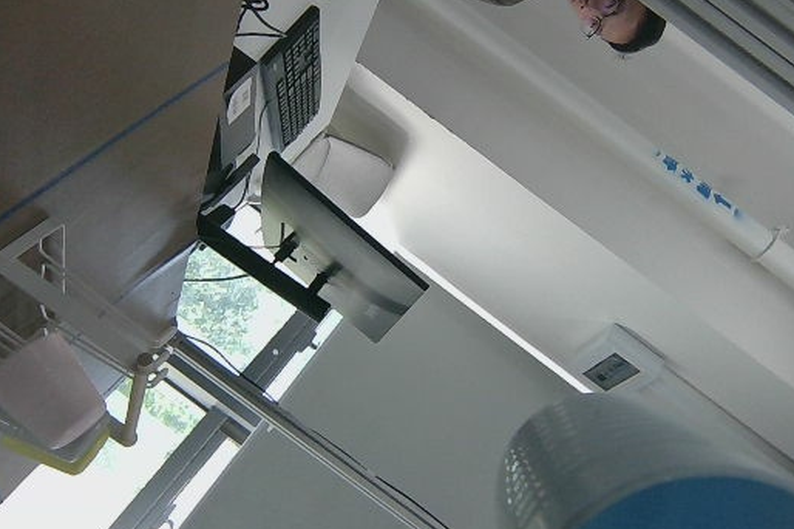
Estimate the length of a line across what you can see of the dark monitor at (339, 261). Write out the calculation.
True span: about 31.1 cm
Endpoints: (261, 193), (401, 314)
Apparent span = sqrt((401 - 261)^2 + (314 - 193)^2) = 185 px
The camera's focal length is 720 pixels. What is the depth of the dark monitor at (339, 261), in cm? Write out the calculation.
Depth = focal length * true span / apparent span = 720 * 31.1 / 185 = 121.0 cm
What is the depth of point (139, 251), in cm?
97.7
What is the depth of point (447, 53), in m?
2.600
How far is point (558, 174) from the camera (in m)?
2.523
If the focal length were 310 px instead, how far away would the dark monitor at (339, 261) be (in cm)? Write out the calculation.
Depth = focal length * true span / apparent span = 310 * 31.1 / 185 = 52.1 cm
